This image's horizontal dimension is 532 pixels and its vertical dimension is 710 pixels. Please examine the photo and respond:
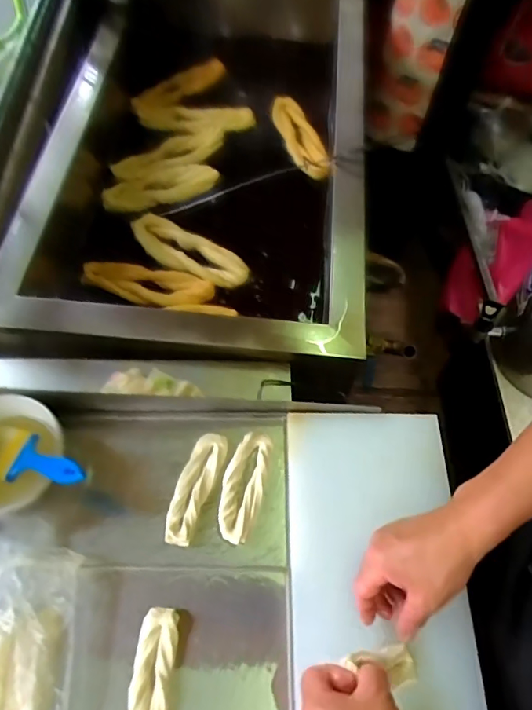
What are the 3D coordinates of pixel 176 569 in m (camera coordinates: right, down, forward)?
(-0.097, 0.232, 0.528)

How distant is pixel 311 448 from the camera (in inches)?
24.67

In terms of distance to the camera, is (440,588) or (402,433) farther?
(402,433)

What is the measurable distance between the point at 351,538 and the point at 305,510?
67mm

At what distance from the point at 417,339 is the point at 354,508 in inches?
45.65

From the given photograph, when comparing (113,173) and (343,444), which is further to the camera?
(113,173)

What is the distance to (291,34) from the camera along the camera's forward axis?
121.2 centimetres

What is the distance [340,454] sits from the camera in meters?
0.627

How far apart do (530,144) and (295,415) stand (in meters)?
1.460

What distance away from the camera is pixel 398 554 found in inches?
17.08

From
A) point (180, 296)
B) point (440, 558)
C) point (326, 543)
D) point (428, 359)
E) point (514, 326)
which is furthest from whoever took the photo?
point (428, 359)

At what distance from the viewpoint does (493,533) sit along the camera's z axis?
40.2 centimetres

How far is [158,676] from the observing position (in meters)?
0.467

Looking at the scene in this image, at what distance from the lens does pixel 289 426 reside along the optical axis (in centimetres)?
62.4

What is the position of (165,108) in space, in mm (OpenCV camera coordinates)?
(-210, -516, 1027)

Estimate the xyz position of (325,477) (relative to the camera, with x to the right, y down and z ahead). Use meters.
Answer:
(0.076, 0.156, 0.626)

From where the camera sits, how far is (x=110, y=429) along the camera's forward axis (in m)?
0.632

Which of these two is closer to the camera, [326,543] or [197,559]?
[197,559]

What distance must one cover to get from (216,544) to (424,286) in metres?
1.318

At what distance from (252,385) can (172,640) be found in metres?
0.354

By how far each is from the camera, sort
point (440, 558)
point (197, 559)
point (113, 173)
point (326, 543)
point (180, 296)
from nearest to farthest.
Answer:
1. point (440, 558)
2. point (197, 559)
3. point (326, 543)
4. point (180, 296)
5. point (113, 173)

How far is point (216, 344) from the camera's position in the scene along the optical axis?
684 millimetres

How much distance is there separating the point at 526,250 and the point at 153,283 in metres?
1.044
